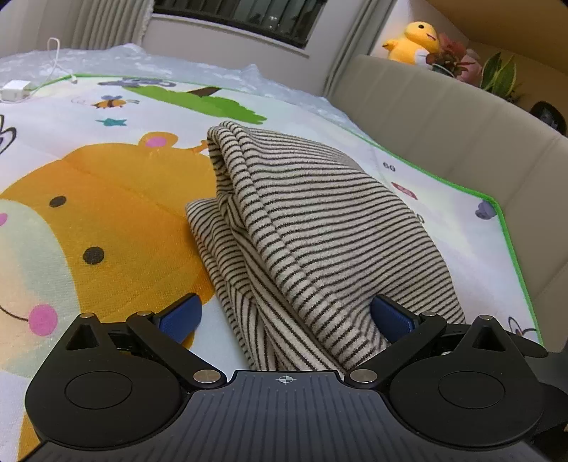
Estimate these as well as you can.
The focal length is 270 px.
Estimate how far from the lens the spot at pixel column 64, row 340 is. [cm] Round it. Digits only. 7
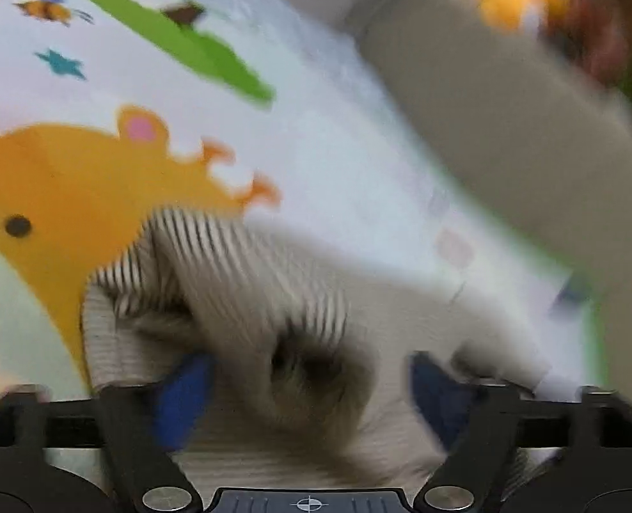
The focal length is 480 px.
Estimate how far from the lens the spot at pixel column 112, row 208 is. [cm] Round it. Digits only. 24
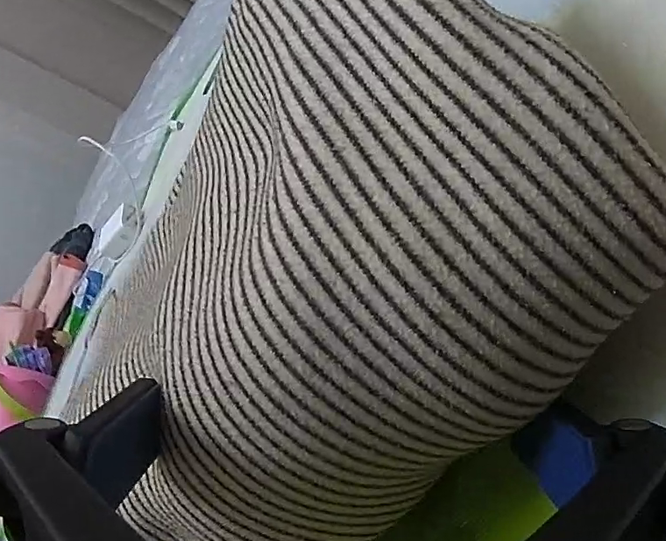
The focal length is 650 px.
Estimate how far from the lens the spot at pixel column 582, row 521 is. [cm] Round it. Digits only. 7
